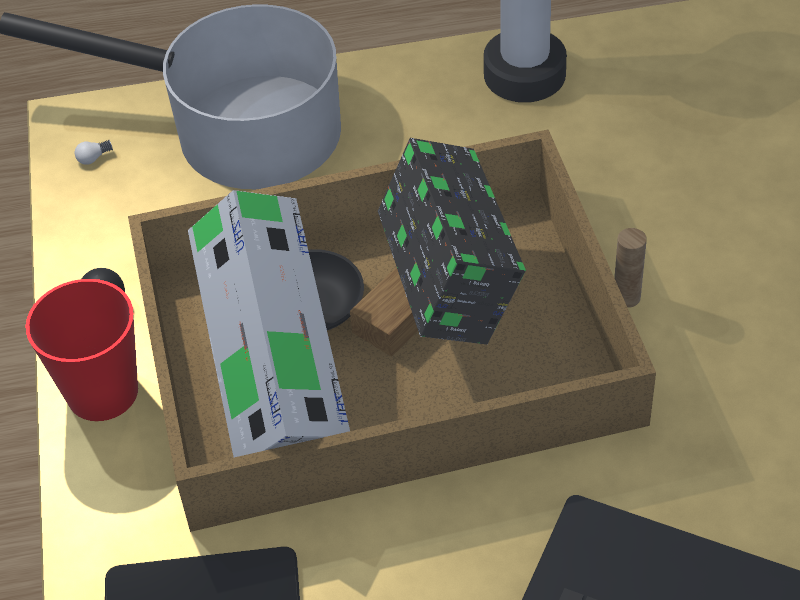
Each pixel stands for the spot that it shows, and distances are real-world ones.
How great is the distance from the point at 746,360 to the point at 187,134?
57.5cm

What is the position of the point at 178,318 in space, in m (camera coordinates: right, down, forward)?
(-0.204, 0.017, 1.469)

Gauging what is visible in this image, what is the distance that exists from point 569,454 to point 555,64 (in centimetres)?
45.6

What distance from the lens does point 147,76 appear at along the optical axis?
283.2 centimetres

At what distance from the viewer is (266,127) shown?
151.3cm

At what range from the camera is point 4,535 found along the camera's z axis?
7.300 feet

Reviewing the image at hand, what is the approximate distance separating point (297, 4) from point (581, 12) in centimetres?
52.0

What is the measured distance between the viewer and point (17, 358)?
2.429 m

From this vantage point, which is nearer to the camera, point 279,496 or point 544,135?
point 279,496

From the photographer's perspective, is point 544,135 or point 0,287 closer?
point 544,135

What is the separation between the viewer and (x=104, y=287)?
1372mm

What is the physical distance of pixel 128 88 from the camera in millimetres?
1681

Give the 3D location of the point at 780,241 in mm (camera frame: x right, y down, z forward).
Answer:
(357, -55, 1499)

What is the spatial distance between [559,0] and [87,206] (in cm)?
153.6

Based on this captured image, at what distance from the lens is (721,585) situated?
1.253 meters

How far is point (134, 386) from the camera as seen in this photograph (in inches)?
55.11

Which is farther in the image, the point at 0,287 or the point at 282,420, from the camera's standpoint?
the point at 0,287
